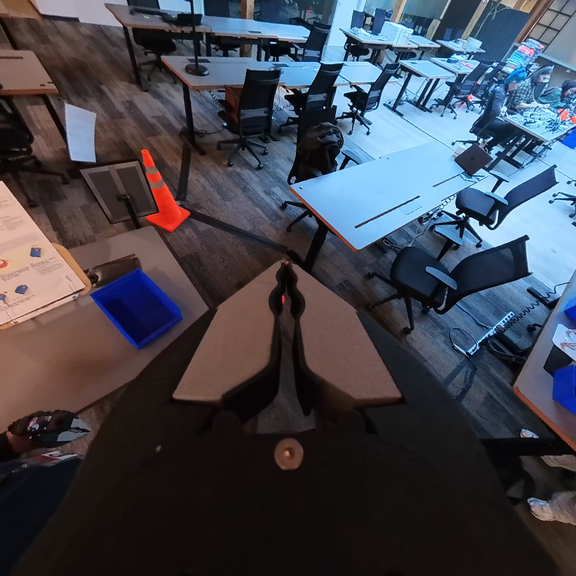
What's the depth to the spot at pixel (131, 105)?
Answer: 3.46 metres
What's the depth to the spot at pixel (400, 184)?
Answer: 2.25 metres
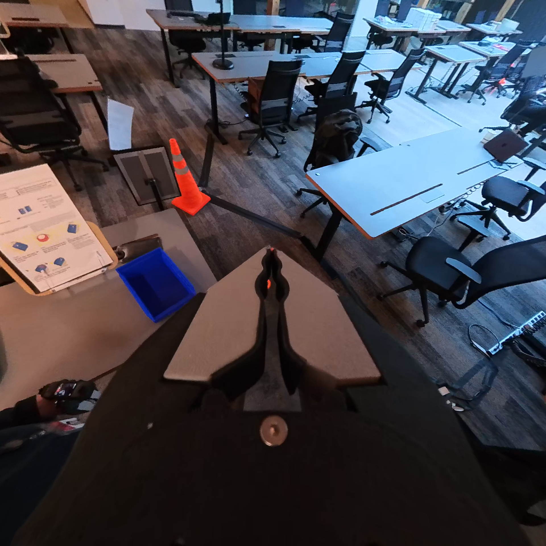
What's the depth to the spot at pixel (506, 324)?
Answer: 2.16 metres
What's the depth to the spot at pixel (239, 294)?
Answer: 0.10 metres
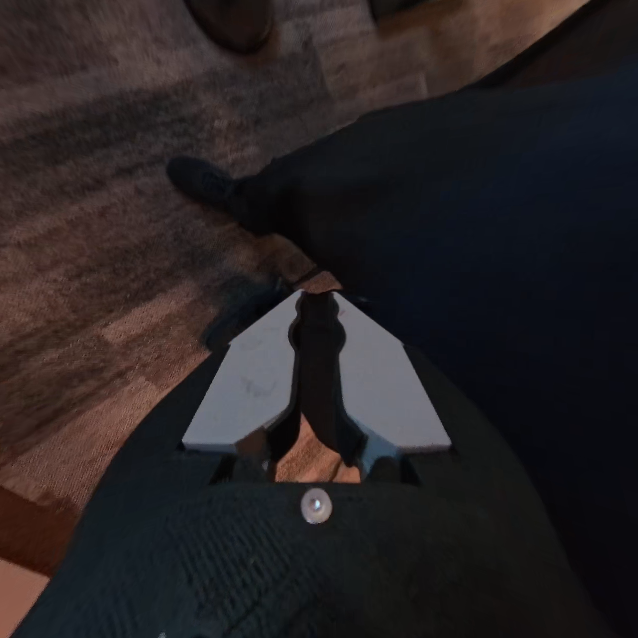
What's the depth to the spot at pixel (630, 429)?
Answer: 0.10 metres
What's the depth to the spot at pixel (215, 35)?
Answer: 0.71 metres
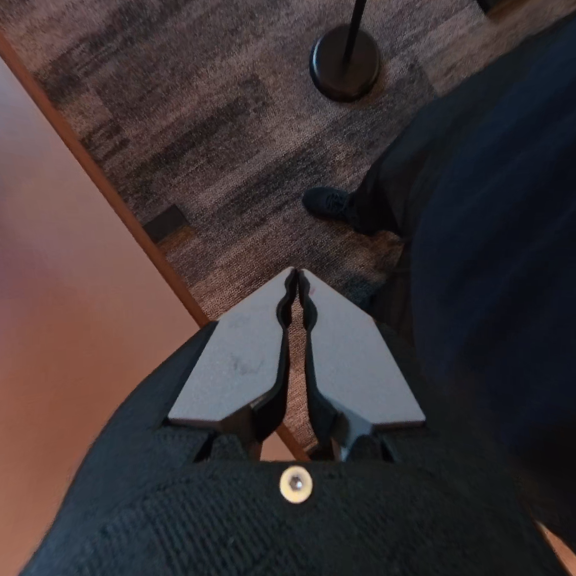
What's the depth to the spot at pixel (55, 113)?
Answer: 0.27 metres
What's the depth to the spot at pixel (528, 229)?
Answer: 0.14 metres
